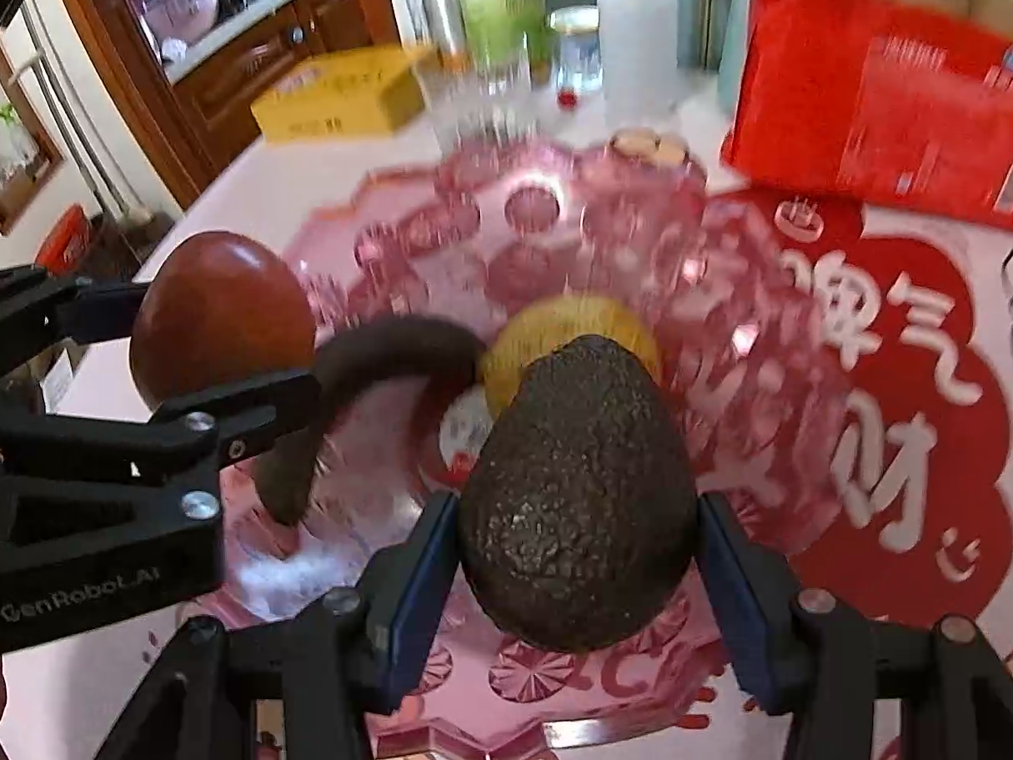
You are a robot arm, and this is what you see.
> relative to the yellow box at 364,92, is the avocado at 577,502 left or right in the picture?
Right.
> Considering only the image's vertical axis, to reach the yellow box at 364,92, which way does the avocado need to move?
Up.
> Which way, closer to the camera or farther from it, must the yellow box at 364,92 be carried to arrive at the avocado?
Closer.
> Based on the photo, is the avocado too wide to grip with fingers that open to 1 inch? Yes or no?
Yes.
